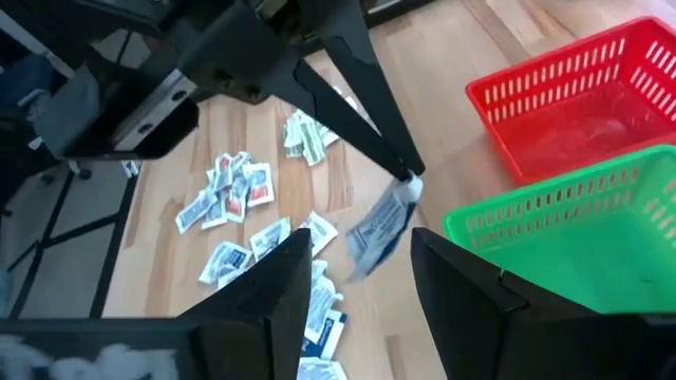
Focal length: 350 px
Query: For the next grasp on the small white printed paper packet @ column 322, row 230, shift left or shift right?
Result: left
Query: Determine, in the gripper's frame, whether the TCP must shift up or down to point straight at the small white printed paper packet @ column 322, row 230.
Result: down
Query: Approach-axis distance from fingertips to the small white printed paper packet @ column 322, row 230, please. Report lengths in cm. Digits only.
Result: 20.7
